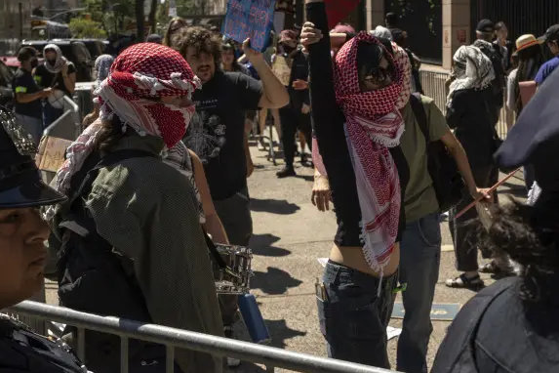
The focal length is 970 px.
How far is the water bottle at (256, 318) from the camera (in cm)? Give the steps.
Edge pixels: (243, 293), (263, 343)
Real size ≈ 26.7 cm
Size in pixels = √((263 - 243)² + (343 - 293)²) = 54 px
Depth = focal length × real size / size in pixels = 970 × 26.7 / 54 = 479.6 cm
